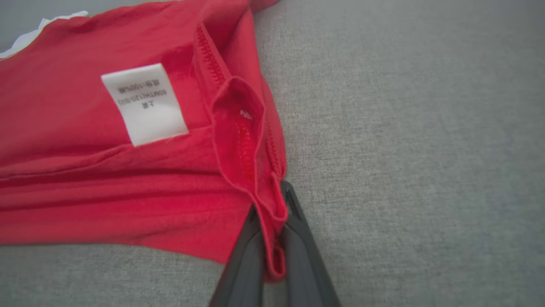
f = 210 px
distance camera to the surface at (369, 274): 8.0 centimetres
distance camera to the surface at (482, 30): 12.9 centimetres
distance camera to the surface at (378, 68): 12.3 centimetres
distance camera to the surface at (330, 227): 9.0 centimetres
distance camera to the surface at (55, 76): 15.9 centimetres
distance camera to the surface at (92, 235): 10.3 centimetres
